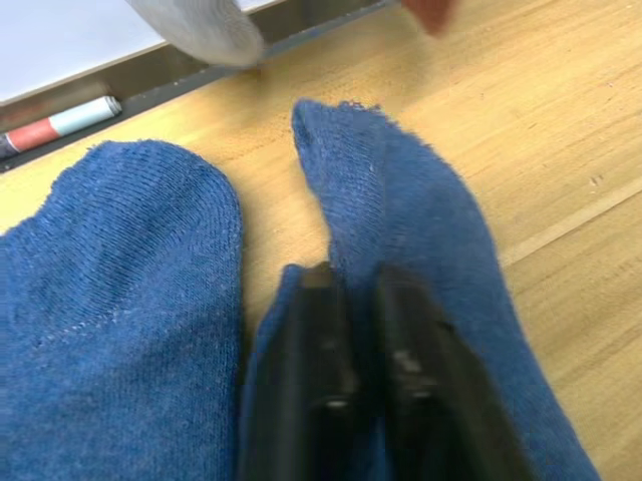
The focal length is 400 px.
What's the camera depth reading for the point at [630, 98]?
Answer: Approx. 0.137 meters.
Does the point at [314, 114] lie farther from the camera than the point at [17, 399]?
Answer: Yes.
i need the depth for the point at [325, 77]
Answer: Approx. 0.140 meters.
